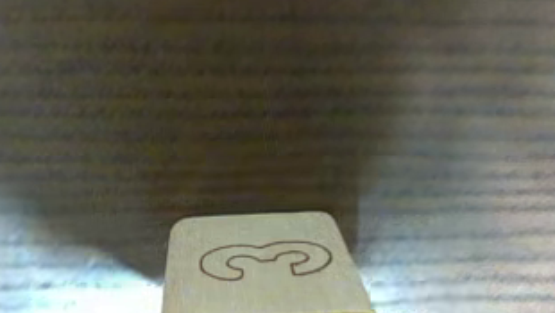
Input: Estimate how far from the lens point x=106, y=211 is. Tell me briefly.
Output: The camera is separated from point x=106, y=211 by 10.1 centimeters.
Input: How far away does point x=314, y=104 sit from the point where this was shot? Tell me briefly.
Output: The camera is separated from point x=314, y=104 by 9.8 centimeters.
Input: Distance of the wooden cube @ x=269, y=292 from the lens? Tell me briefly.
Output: The camera sees the wooden cube @ x=269, y=292 at a depth of 8.0 centimeters.
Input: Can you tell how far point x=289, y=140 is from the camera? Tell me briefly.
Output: The distance between the lens and point x=289, y=140 is 10.0 centimeters.
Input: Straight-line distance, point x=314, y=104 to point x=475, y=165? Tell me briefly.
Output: The actual distance between point x=314, y=104 and point x=475, y=165 is close to 3.2 centimeters.
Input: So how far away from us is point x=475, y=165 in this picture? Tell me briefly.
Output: From the viewpoint of this photo, point x=475, y=165 is 10.5 centimeters away.
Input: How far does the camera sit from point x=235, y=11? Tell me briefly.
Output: From the viewpoint of this photo, point x=235, y=11 is 9.1 centimeters away.
